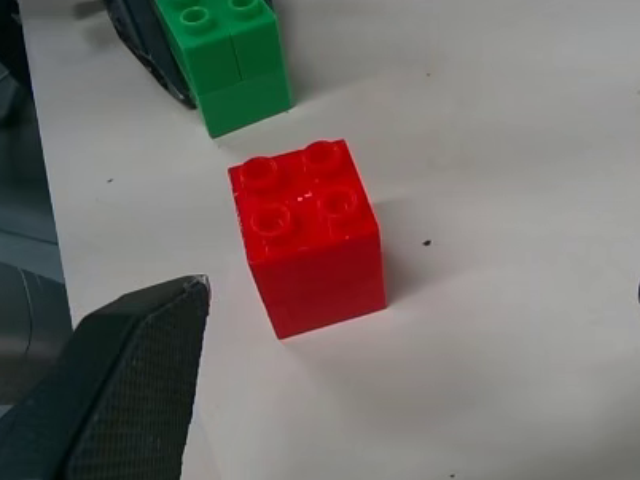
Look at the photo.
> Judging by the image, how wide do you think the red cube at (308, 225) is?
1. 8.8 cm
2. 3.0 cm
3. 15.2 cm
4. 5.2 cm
2. 3.0 cm
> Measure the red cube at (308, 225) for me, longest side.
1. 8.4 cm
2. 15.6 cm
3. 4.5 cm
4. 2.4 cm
3. 4.5 cm
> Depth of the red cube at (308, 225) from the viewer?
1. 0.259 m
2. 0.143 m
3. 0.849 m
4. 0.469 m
2. 0.143 m
